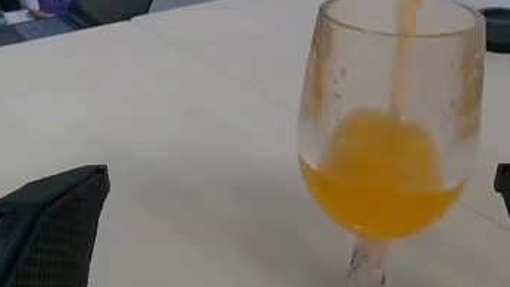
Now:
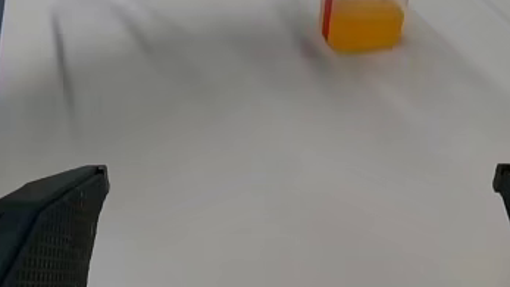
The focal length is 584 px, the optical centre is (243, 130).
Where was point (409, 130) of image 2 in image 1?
[269, 204]
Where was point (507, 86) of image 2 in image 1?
hidden
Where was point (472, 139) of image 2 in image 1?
hidden
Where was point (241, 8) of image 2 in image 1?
[87, 132]
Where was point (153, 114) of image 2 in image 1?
hidden
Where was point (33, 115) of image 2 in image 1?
out of view
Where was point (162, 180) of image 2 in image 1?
out of view
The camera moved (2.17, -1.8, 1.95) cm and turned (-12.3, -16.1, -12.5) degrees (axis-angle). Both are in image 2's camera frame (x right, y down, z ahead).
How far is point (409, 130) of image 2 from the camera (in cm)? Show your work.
Match in image 1: (269, 204)
Lens distortion: small
Without the rotation = (269, 204) rotated by (12.3, 16.1, 12.5) degrees = (435, 102)
Parallax in y = 102 - 130 = -28 px
Pixels from centre = 102 - 130 = -28 px
Depth = (focal length · move down - pixels from centre · move ahead) / parallax = (584 · (-1.8) - (-28) · 1.95) / (-28) = (-1051.2 - (-54.6)) / (-28) = -996.6 / (-28) = 35.6 cm
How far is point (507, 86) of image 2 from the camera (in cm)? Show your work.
Match in image 1: hidden, so can't triangulate
Estimated depth ≈ 38.9 cm
